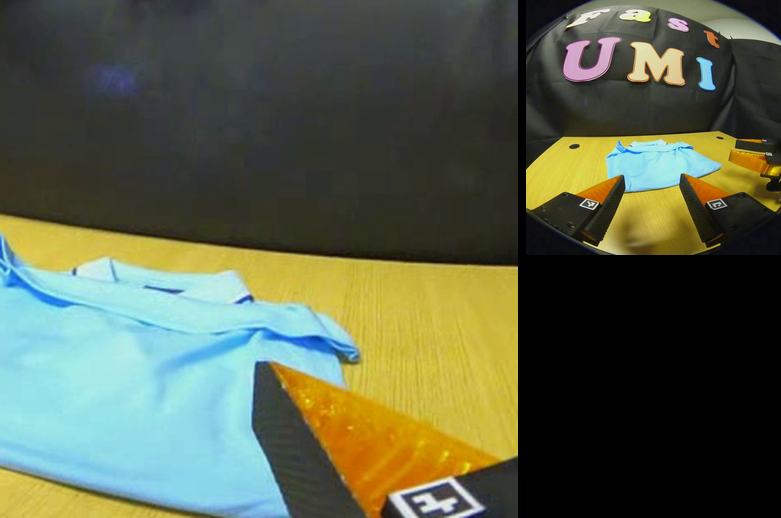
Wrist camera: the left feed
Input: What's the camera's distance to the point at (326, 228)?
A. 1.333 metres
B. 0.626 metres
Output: B
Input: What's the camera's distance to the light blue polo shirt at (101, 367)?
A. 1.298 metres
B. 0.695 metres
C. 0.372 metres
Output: C
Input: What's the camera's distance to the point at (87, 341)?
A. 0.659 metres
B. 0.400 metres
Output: B
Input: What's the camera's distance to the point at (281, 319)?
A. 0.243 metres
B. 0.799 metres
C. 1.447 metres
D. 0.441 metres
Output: D
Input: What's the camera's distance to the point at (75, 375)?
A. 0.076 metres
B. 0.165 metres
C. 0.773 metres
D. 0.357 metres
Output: D
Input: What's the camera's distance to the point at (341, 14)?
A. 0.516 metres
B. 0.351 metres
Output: A
